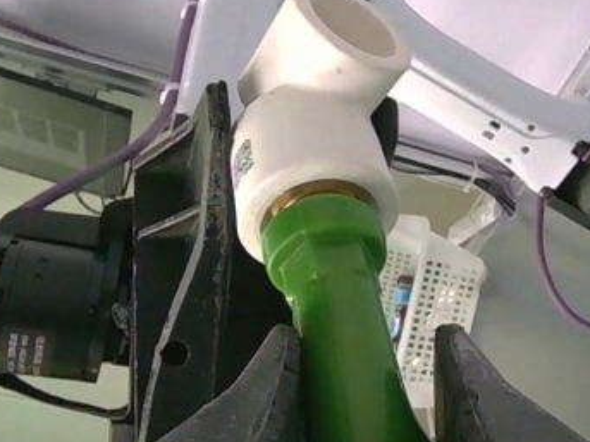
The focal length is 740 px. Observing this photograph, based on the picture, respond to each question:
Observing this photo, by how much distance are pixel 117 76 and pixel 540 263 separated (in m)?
0.53

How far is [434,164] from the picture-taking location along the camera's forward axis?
3.131 ft

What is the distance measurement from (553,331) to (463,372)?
0.72 m

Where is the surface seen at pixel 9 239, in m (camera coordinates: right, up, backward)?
(-0.116, -0.008, -0.320)

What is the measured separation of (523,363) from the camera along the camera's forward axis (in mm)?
817

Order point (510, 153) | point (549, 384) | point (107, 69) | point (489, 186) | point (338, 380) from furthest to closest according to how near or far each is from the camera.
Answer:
1. point (489, 186)
2. point (107, 69)
3. point (549, 384)
4. point (510, 153)
5. point (338, 380)

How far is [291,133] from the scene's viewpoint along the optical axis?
0.566 ft

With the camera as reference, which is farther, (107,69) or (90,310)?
(107,69)

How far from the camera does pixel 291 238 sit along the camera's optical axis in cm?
15.9

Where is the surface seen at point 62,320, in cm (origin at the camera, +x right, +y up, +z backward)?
(-9.1, -4.0, -30.6)

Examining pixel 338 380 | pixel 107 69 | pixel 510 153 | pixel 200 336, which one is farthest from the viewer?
pixel 107 69

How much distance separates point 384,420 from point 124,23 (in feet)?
2.60

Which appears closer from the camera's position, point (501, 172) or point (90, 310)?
point (90, 310)

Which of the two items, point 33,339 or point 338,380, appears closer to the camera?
point 338,380

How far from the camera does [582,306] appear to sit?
2.404 feet

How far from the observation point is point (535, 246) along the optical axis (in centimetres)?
85.3

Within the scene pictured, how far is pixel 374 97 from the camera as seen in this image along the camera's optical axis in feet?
0.59

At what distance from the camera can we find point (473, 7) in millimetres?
819

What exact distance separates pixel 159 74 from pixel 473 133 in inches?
17.54

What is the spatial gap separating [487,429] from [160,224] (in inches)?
6.50

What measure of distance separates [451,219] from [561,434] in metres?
1.00

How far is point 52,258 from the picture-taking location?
0.31 m

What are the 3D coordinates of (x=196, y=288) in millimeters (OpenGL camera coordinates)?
(-26, -19, -207)
